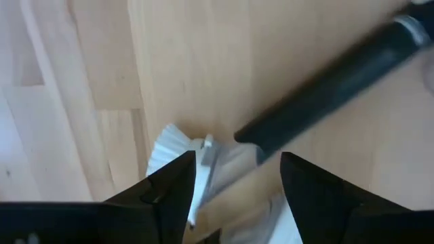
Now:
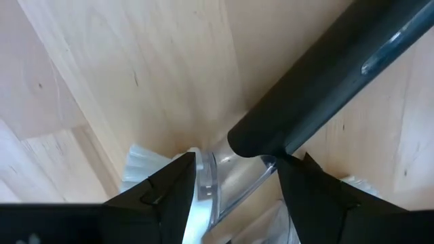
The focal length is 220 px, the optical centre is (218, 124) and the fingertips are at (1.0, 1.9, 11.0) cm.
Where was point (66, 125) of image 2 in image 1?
[129, 106]
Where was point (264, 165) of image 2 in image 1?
[257, 158]
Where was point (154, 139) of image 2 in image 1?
[184, 125]
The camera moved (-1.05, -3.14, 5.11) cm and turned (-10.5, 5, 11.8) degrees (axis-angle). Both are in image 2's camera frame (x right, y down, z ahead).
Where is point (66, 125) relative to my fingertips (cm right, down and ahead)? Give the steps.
Same point in image 1: (129, 106)
Lens distortion: small
Corrected for the turn = (129, 106) rotated by (10.5, -5, -11.8) degrees = (97, 85)
Shift in y = 85 - 125 = -40 px
Pixels from centre = 85 - 124 = -39 px
Depth = (focal length × move down - pixels from centre × move ahead) / shift = (220 × (-3.14) - (-39) × 5.11) / (-40) = (-690.8 - (-199.29)) / (-40) = -491.51 / (-40) = 12.3 cm
Right of the camera = (x - centre x) × depth / focal length = (66 - 218) × 12.3 / 220 = -8.5 cm
Down from the camera = (y - centre y) × depth / focal length = (125 - 124) × 12.3 / 220 = 0.1 cm
From the fingertips = (right, down, depth) - fingertips = (-8.5, 0.1, 12.3) - (1.0, 1.9, 11.0) = (-9.5, -1.8, 1.3) cm
Is that point where the fingertips would close? no
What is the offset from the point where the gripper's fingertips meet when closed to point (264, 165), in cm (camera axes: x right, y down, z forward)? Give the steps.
Same point in image 1: (257, 158)
Lens distortion: small
Corrected for the turn = (257, 158) rotated by (10.5, -5, -11.8) degrees = (239, 111)
Shift in y = 111 - 165 = -54 px
Pixels from centre = 111 - 124 = -13 px
Depth = (focal length × move down - pixels from centre × move ahead) / shift = (220 × (-3.14) - (-13) × 5.11) / (-54) = (-690.8 - (-66.43)) / (-54) = -624.37 / (-54) = 11.6 cm
Right of the camera = (x - centre x) × depth / focal length = (264 - 218) × 11.6 / 220 = 2.4 cm
Down from the camera = (y - centre y) × depth / focal length = (165 - 124) × 11.6 / 220 = 2.2 cm
From the fingertips = (right, down, depth) - fingertips = (2.4, 2.2, 11.6) - (1.0, 1.9, 11.0) = (1.4, 0.3, 0.6) cm
Is that point where the fingertips would close? maybe
